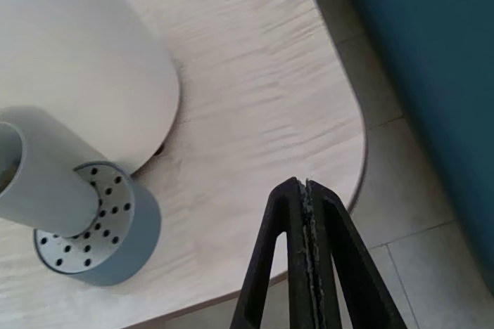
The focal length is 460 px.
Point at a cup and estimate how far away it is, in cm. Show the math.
Location: (59, 202)
Opposite edges: (14, 221), (40, 133)
Size in pixels = sqrt((40 - 14)**2 + (221 - 133)**2) = 92 px
Actual size ~ 7.9 cm
Depth = focal length * actual size / size in pixels = 460 * 7.9 / 92 = 39.5 cm
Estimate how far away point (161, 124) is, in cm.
49.0
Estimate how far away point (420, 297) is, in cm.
109.3
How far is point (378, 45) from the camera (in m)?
0.898
